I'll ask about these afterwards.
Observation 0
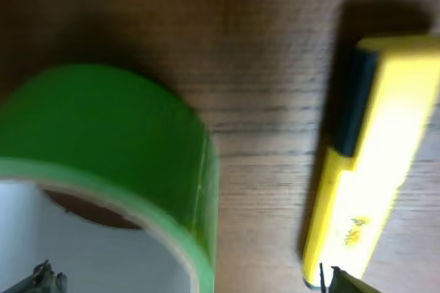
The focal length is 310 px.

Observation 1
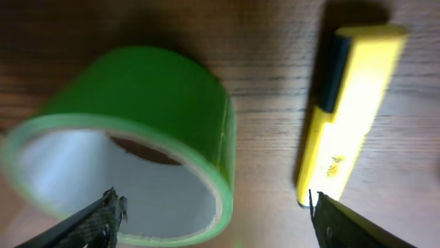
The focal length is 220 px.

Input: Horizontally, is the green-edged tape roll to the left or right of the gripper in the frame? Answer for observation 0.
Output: left
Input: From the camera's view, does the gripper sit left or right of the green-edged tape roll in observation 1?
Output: right
